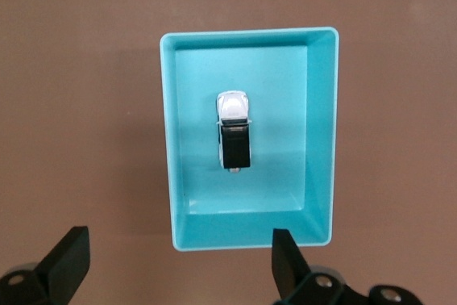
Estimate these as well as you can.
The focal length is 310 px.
Taken left-right from the claw, the turquoise bin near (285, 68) is located 150 millimetres right.
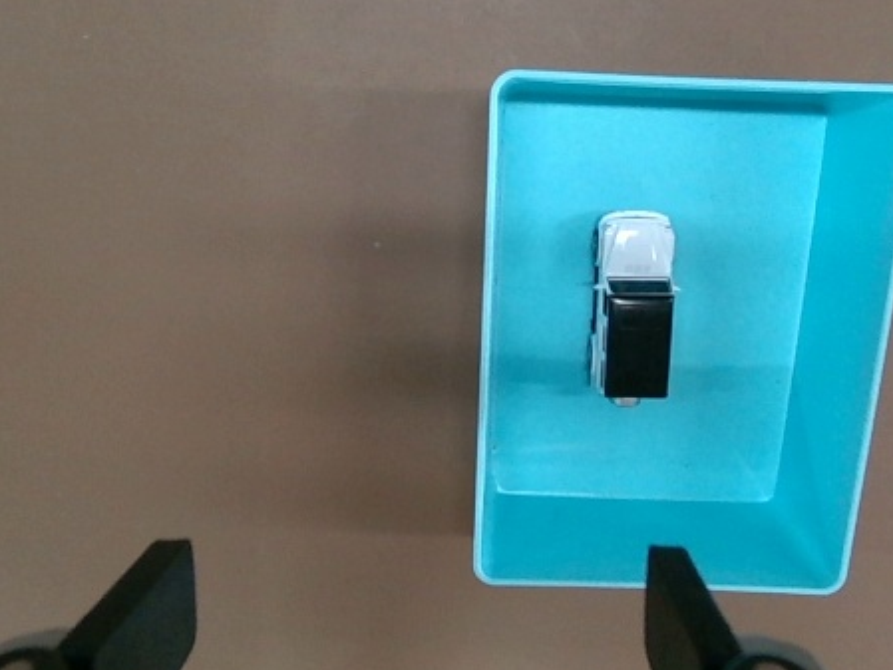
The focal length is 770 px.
Taken left-right from the claw, the turquoise bin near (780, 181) is located 223 millimetres right.
